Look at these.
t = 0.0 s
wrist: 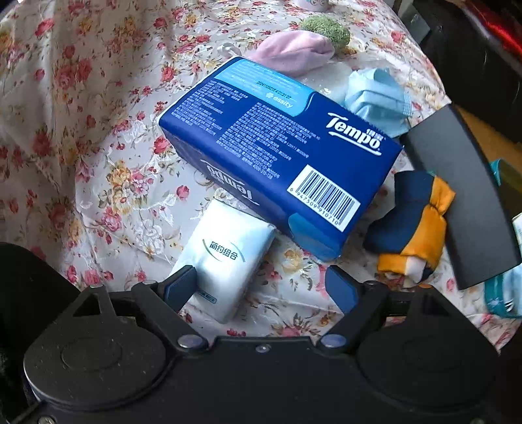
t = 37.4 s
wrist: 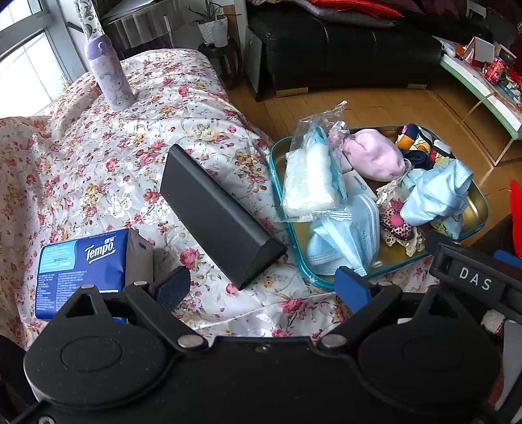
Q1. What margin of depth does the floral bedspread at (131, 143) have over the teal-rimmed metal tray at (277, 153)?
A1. I'd say 0.058 m.

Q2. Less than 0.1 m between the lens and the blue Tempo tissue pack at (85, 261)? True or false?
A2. false

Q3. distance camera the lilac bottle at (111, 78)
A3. It's about 0.372 m away.

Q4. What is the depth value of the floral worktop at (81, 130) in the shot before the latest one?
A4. Close to 0.208 m.

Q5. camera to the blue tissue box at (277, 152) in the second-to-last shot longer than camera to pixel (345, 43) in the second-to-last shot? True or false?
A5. false

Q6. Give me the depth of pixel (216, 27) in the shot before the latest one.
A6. Estimated at 0.289 m.

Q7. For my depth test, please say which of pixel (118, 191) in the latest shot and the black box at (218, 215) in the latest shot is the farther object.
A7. Pixel (118, 191) in the latest shot is the more distant one.

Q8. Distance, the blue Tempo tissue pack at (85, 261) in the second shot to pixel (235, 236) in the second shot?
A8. I get 0.158 m.

